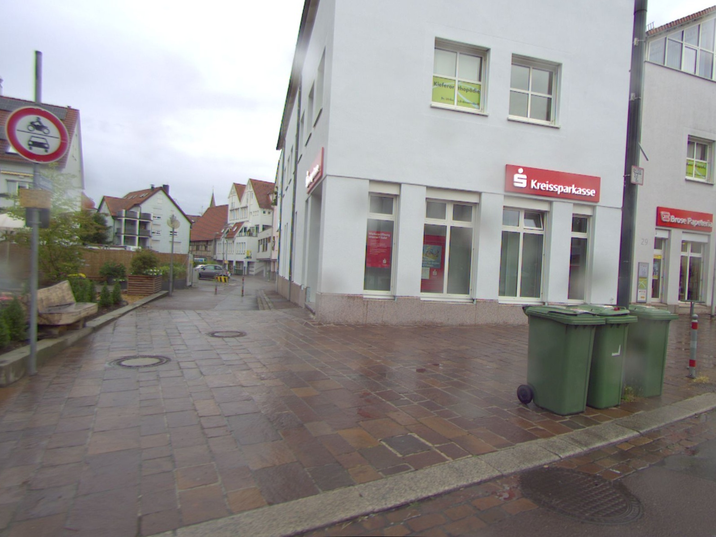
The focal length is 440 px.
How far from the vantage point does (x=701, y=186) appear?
16352 millimetres

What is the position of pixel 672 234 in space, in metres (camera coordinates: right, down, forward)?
(11.69, -1.20, 15.91)

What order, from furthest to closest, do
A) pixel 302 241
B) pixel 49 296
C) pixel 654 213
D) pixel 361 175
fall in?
pixel 654 213, pixel 302 241, pixel 361 175, pixel 49 296

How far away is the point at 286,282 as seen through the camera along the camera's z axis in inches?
695

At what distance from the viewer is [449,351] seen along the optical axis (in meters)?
10.9

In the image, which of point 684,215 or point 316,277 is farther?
point 684,215

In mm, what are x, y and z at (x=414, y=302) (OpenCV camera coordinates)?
(1380, 799, 10650)

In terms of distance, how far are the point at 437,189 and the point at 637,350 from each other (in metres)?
6.43

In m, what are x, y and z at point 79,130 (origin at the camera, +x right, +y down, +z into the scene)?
(-3.29, -1.56, 5.37)

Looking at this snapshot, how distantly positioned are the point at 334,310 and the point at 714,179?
1631 centimetres

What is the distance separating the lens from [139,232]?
3170 inches

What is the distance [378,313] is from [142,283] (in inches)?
401

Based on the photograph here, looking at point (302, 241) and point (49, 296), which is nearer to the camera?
point (49, 296)

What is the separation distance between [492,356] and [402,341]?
2452 mm

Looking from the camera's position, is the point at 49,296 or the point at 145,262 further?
the point at 145,262

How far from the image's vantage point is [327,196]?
10084mm

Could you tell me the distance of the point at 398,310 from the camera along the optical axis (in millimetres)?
10540

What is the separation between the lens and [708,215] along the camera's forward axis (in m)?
16.4

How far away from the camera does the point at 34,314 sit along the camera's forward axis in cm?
651

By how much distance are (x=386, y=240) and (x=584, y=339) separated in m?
6.56

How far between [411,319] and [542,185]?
4855 mm

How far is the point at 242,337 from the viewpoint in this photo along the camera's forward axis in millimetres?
7871

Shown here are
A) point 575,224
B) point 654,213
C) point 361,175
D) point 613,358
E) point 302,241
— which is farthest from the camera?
point 654,213
